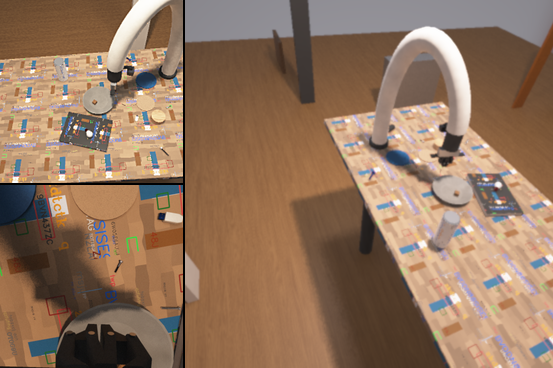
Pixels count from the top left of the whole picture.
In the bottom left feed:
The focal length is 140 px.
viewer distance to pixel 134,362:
7.3 centimeters
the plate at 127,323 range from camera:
20.1 centimeters
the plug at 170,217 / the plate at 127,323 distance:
15.1 centimeters
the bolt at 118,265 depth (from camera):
19.2 centimeters
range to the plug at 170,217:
18.2 centimeters
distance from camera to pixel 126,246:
19.3 centimeters
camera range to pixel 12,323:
20.4 centimeters
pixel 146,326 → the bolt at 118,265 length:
9.0 centimeters
